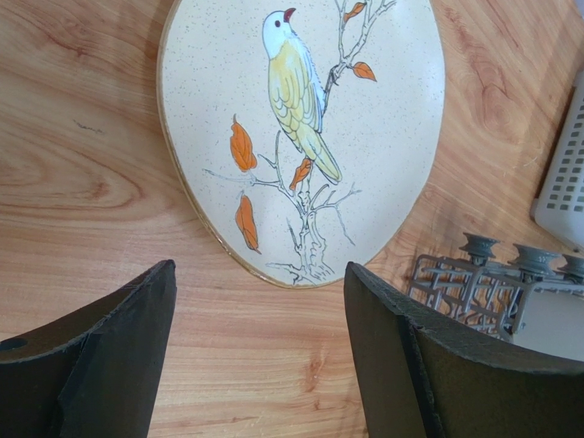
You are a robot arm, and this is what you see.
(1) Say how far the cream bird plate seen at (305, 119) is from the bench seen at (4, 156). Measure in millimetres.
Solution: 149 millimetres
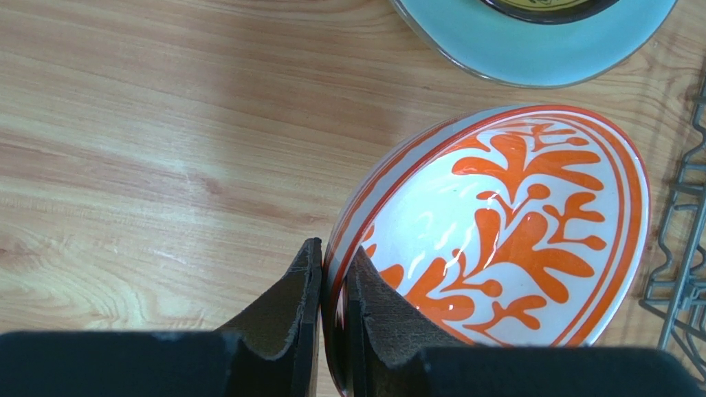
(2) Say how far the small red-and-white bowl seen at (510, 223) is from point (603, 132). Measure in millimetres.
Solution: 50 millimetres
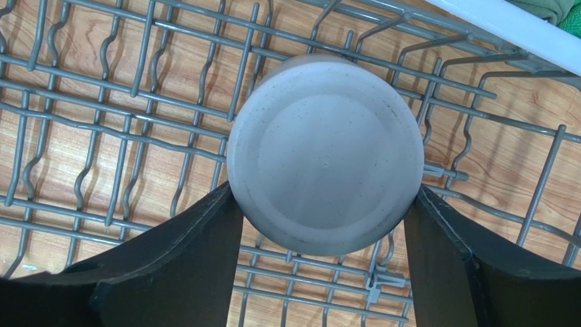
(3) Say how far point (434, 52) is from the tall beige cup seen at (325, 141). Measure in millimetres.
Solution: 170 millimetres
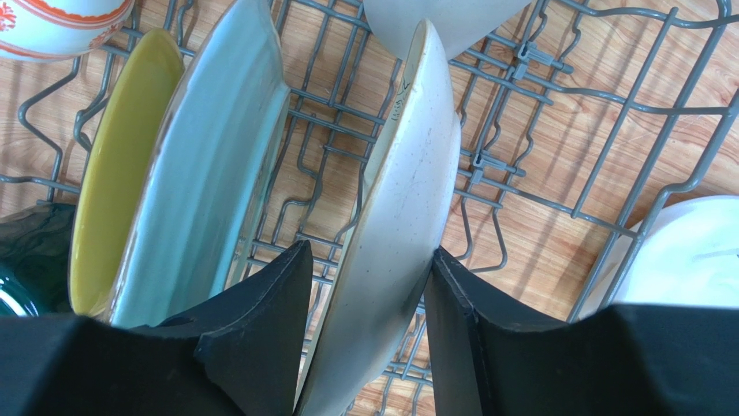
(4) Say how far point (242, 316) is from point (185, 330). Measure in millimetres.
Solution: 14 millimetres
